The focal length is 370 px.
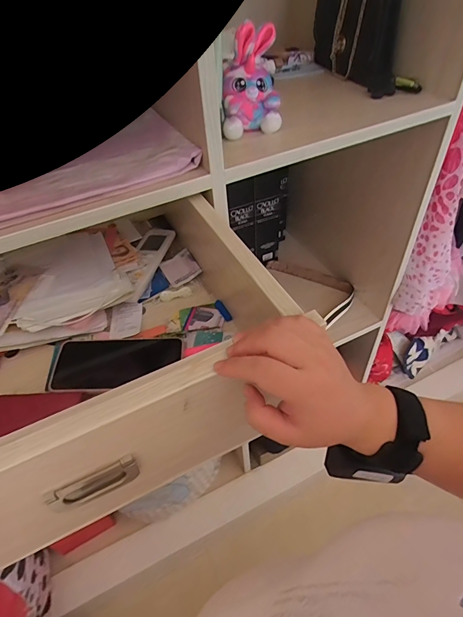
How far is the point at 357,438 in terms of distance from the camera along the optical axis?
0.304m

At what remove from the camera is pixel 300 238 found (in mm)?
1153

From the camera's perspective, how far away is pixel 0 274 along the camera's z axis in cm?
52.7

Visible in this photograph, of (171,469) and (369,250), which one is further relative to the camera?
(369,250)

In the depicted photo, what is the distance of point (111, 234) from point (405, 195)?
0.568 m

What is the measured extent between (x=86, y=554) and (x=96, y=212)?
1.074 meters

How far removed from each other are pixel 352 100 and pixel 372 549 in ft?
2.063

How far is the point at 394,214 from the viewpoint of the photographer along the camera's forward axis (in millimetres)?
797

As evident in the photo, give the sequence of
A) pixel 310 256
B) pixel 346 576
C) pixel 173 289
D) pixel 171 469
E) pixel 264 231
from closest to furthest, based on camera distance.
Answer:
pixel 346 576 → pixel 171 469 → pixel 173 289 → pixel 264 231 → pixel 310 256

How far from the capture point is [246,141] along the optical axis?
53.3cm

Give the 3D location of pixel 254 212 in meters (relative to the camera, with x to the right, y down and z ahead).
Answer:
(0.060, -0.250, 0.972)

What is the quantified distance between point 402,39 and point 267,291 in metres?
0.518

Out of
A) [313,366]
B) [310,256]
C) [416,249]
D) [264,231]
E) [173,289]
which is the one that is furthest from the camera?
[310,256]

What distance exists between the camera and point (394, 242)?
81.8cm

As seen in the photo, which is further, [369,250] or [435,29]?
[369,250]

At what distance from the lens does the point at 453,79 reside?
0.548 m

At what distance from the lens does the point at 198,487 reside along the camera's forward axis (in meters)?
1.129

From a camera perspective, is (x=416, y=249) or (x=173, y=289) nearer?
(x=173, y=289)

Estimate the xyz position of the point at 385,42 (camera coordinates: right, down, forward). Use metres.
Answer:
(0.236, -0.408, 0.572)

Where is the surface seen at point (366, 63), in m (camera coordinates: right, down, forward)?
(0.219, -0.400, 0.607)

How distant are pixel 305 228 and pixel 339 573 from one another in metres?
0.984

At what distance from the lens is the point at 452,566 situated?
0.686 ft

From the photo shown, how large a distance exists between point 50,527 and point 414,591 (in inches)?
11.80
